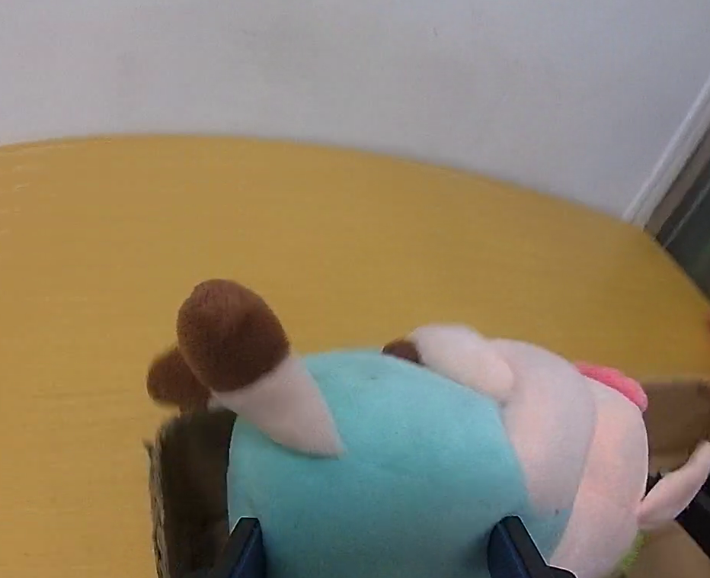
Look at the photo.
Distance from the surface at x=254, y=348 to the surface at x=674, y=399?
Measured point to point, the surface at x=674, y=399 and the surface at x=254, y=348 are 33.7 centimeters apart.
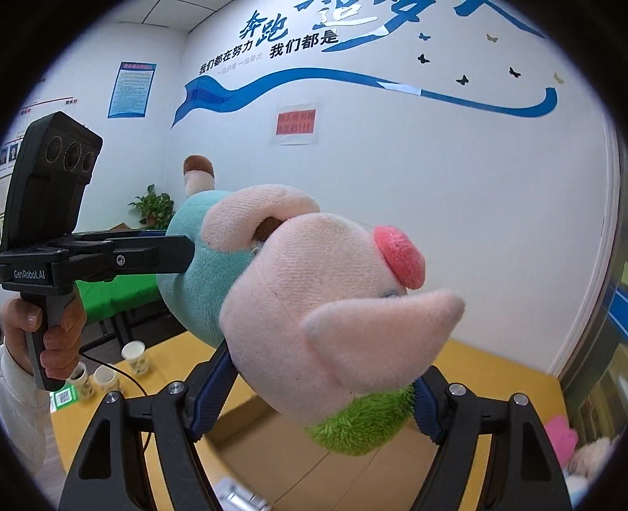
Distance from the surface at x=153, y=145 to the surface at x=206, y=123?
Measured point to point, the surface at x=206, y=123 and the surface at x=153, y=145 are 80.4 centimeters apart.
